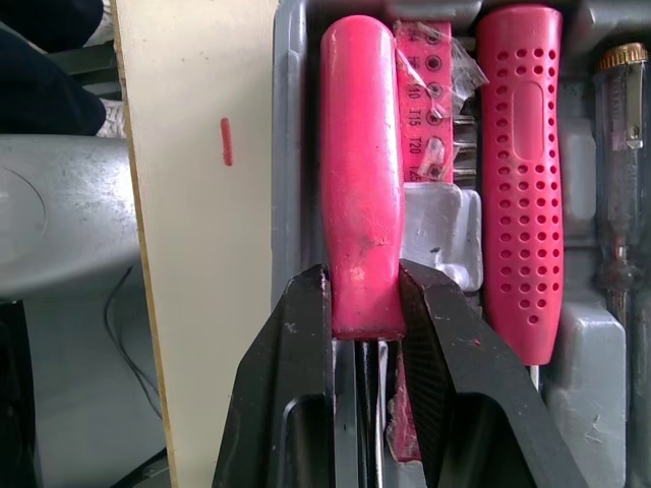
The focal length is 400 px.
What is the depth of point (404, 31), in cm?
10.9
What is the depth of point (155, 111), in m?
0.13
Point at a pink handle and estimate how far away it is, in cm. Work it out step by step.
Pixel: (358, 153)
Edge pixels: (321, 179), (403, 177)
Apparent size = √((403 - 321)² + (179 - 177)²) = 82 px
Real size ≈ 1.9 cm
Depth = focal length × real size / apparent size = 400 × 1.9 / 82 = 9.3 cm
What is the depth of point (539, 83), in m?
0.11
